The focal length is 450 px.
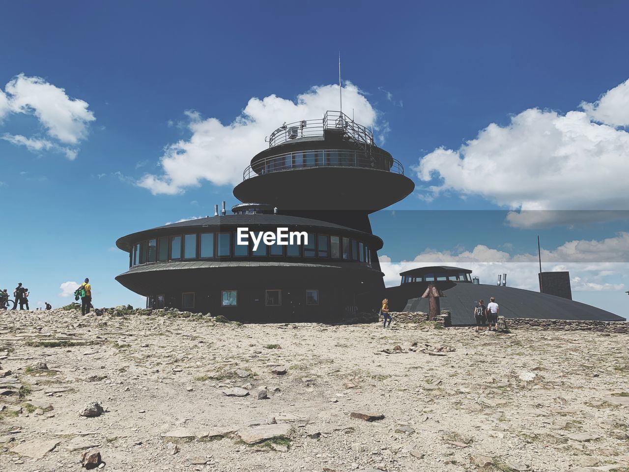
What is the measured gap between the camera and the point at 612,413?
11.1 metres

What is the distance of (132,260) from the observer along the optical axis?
120 ft

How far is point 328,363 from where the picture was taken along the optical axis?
56.7 feet

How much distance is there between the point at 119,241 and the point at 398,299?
26.3 metres

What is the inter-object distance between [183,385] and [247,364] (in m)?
3.41

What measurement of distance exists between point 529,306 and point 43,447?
38.1 metres

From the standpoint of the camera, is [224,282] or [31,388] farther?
[224,282]

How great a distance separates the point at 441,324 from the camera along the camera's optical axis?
3080cm

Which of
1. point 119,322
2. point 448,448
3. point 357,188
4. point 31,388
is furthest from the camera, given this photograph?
point 357,188

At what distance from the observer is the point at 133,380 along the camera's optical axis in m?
13.4

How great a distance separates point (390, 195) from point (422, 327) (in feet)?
71.4

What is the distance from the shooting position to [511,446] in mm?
8930

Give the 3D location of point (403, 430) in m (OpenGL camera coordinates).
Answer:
(1.91, -4.17, -9.70)

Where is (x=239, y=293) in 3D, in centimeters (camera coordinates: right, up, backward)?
(-537, -411, -3250)

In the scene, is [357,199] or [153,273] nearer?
[153,273]

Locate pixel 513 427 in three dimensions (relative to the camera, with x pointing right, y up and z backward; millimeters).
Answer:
(4404, -4241, -10016)

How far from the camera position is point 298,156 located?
47.8m

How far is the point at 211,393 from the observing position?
12.6 metres

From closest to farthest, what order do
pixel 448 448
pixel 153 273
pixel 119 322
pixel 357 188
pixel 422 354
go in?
pixel 448 448 → pixel 422 354 → pixel 119 322 → pixel 153 273 → pixel 357 188

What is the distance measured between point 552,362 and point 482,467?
12003 mm

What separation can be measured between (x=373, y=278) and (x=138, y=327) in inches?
798

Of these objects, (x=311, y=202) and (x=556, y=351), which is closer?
(x=556, y=351)

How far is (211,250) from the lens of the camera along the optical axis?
32250mm
